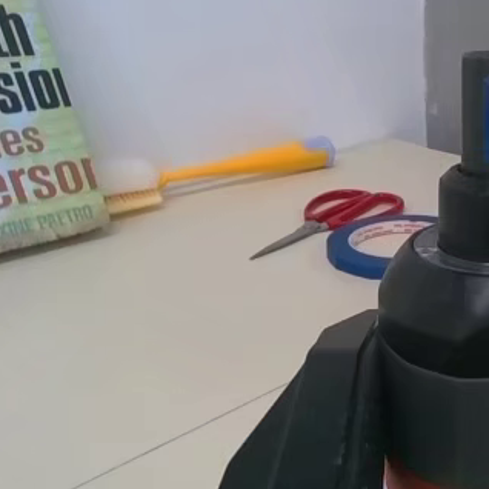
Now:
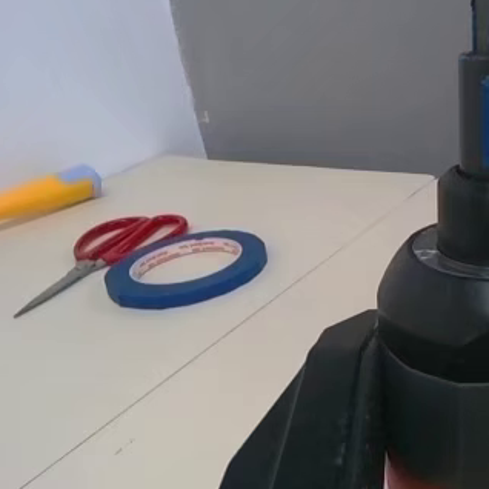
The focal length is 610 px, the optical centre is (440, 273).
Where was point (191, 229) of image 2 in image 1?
[406, 211]
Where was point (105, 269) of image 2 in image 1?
[328, 233]
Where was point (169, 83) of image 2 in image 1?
[408, 72]
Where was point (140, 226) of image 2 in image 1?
[362, 199]
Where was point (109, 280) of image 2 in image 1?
[330, 243]
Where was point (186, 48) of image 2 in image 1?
[429, 41]
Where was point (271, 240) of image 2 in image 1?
hidden
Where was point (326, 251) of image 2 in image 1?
out of view
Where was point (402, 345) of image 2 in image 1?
on the gripper
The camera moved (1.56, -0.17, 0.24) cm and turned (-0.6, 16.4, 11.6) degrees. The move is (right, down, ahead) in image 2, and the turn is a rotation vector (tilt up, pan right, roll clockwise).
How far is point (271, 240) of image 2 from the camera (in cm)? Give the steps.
In image 1: hidden, so can't triangulate
Depth: about 46.2 cm
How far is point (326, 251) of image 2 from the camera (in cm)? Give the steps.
In image 1: out of view, so can't triangulate
Depth: about 43.6 cm
